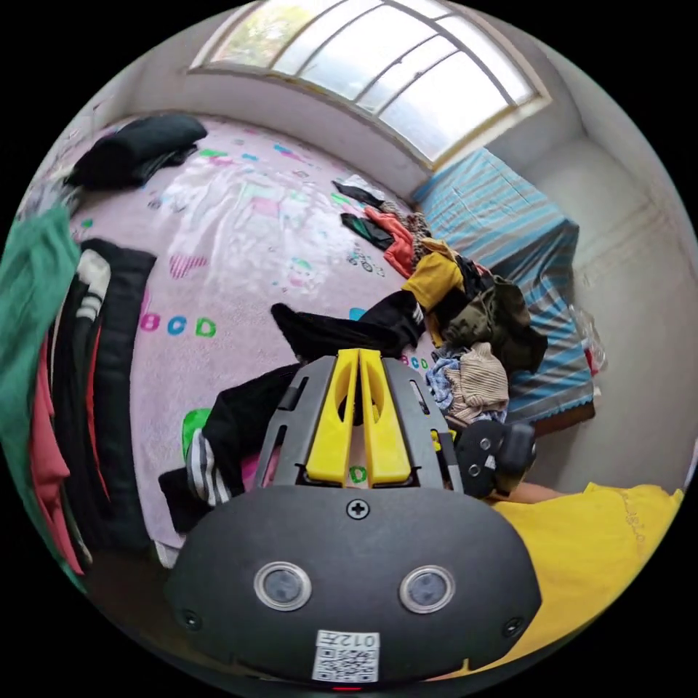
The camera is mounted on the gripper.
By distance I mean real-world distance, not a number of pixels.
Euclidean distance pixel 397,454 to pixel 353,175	147.2 centimetres
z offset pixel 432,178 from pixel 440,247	58.1 centimetres
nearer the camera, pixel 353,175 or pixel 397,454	pixel 397,454
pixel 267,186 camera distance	55.7 centimetres
